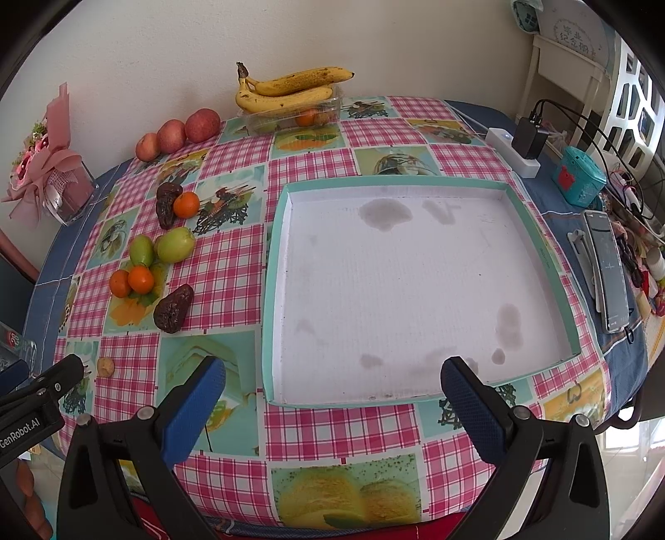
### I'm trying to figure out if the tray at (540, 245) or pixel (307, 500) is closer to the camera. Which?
pixel (307, 500)

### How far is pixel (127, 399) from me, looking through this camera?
7.6 inches

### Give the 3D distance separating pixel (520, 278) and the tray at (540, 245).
2.0 inches

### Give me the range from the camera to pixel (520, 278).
8.8 inches

